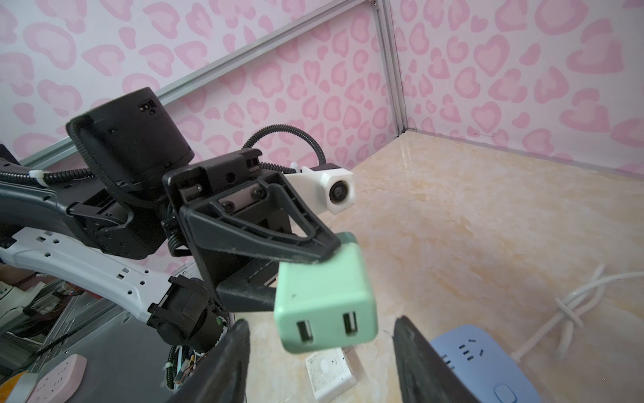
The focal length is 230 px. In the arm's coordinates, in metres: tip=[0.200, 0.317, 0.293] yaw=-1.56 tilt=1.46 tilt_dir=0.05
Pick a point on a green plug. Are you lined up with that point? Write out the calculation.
Green plug: at (325, 314)
Going straight down, the gripper lands at: (317, 331)
Error right in the image ≈ 0.008 m
Error up in the image ≈ -0.001 m
Image right, in the arm's axes = (cos(yaw), sin(yaw)) = (cos(-1.56), sin(-1.56)) = (0.011, -1.000)
Image up, in the arm's axes = (-sin(yaw), cos(yaw)) = (1.000, 0.011)
Move = error right × image right + error up × image up = 0.008 × (0.011, -1.000) + (-0.001) × (1.000, 0.011) = (-0.001, -0.008) m
New position = tip + move = (0.200, 0.317) + (-0.001, -0.008) = (0.199, 0.309) m
Length of the move = √((-0.001)² + (-0.008)²) = 0.008 m
Lined up (within 0.02 m)? 0.008 < 0.02, so yes
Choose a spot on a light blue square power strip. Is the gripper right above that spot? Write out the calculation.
Light blue square power strip: at (484, 367)
Going straight down, the gripper lands at: (317, 331)
Error right in the image ≈ 0.111 m
Error up in the image ≈ 0.064 m, after correcting for the viewing angle (in raw pixels, the point is below the landing spot)
Image right, in the arm's axes = (cos(yaw), sin(yaw)) = (cos(-1.56), sin(-1.56)) = (0.011, -1.000)
Image up, in the arm's axes = (-sin(yaw), cos(yaw)) = (1.000, 0.011)
Move = error right × image right + error up × image up = 0.111 × (0.011, -1.000) + 0.064 × (1.000, 0.011) = (0.065, -0.110) m
New position = tip + move = (0.200, 0.317) + (0.065, -0.110) = (0.265, 0.207) m
Length of the move = √(0.065² + (-0.110)²) = 0.128 m
Lined up (within 0.02 m)? 0.128 ≥ 0.02, so no
